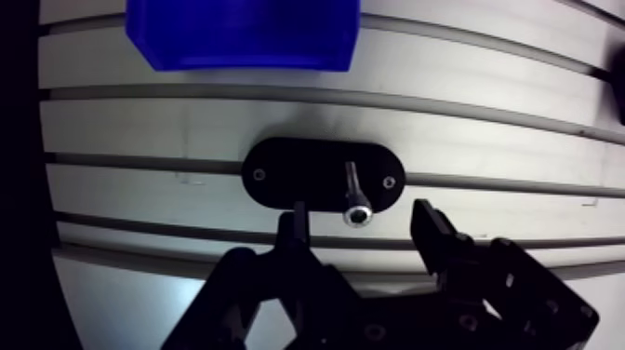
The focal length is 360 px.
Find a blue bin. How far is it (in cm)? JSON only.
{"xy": [244, 33], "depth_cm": 20.1}
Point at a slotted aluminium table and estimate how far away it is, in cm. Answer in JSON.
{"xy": [139, 121], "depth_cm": 22.3}
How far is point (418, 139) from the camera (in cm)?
22.4
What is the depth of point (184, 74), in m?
0.21
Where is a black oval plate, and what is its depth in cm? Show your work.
Location: (298, 174)
Opposite edges: (242, 171), (405, 180)
Size in pixels = sqrt((405 - 242)^2 + (180 - 171)^2) = 163 px
Real size: about 10.4 cm
Distance from the camera = focal length * real size / size in pixels = 360 * 10.4 / 163 = 23.0 cm
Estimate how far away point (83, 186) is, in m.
0.24
